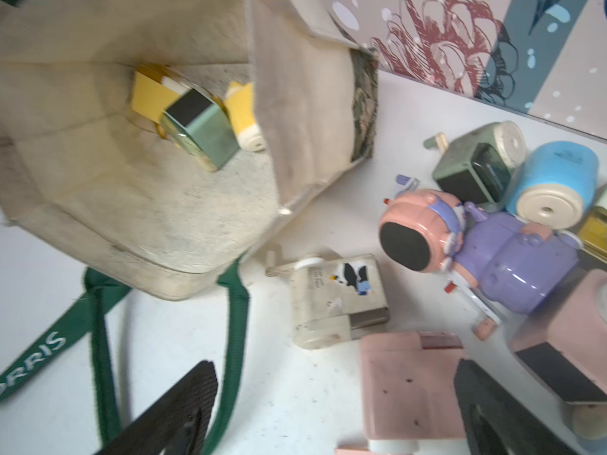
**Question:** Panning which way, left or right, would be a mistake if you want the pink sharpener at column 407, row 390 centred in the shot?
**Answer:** left

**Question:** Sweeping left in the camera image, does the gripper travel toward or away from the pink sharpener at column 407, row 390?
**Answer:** away from

